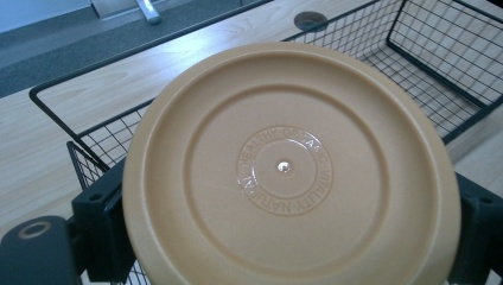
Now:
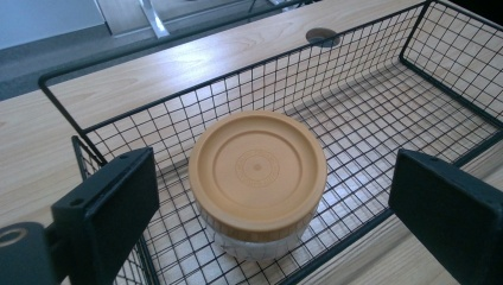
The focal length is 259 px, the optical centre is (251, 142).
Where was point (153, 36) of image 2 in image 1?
[142, 17]
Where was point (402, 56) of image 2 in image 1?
[389, 39]
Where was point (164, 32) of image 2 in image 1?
[153, 13]
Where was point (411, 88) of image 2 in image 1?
[396, 72]
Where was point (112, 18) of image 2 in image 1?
[98, 0]
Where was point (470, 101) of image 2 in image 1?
[453, 83]
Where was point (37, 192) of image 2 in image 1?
[39, 190]
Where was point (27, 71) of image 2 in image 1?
[16, 60]
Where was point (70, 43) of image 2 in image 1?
[57, 28]
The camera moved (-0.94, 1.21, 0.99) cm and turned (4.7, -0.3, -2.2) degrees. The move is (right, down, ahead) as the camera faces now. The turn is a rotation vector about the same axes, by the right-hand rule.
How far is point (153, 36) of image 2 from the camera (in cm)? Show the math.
Match in image 1: (142, 17)
Lens distortion: small
Corrected for the turn = (142, 17) rotated by (-4.7, 0.3, 2.2) degrees = (152, 39)
Disparity in y = 39 - 36 = 3 px, too small to triangulate
Depth by eye: about 140.6 cm
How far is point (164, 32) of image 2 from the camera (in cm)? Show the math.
Match in image 1: (153, 13)
Lens distortion: small
Corrected for the turn = (153, 13) rotated by (-4.7, 0.3, 2.2) degrees = (163, 35)
Disparity in y = 35 - 32 = 3 px, too small to triangulate
Depth by eye: about 137.3 cm
